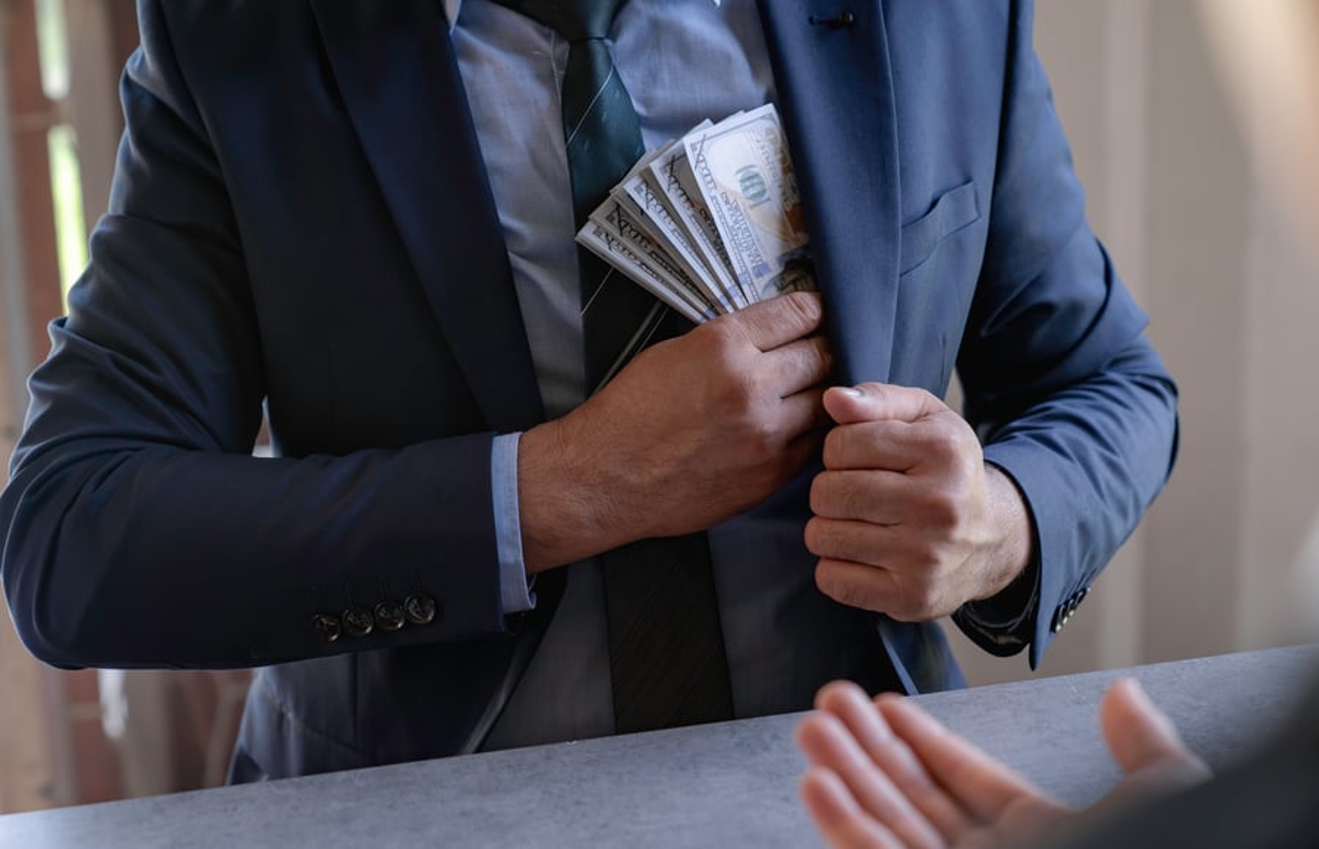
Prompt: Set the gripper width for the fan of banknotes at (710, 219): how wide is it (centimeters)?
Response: About 9.3 cm.

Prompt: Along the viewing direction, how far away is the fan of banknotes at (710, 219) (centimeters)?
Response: I'd estimate 86.7 cm.

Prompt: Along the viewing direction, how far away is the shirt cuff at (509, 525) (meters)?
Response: Estimated at 0.852 m.

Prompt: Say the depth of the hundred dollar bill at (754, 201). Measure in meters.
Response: I'd say 0.894 m.

